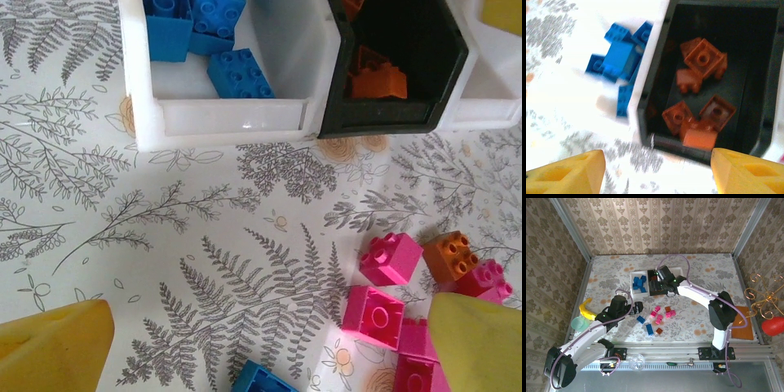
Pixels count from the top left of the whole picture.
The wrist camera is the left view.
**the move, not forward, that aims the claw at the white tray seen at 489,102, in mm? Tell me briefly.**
Adjust 206 mm right and 23 mm up.

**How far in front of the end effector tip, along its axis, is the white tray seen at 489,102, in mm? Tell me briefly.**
231 mm forward.

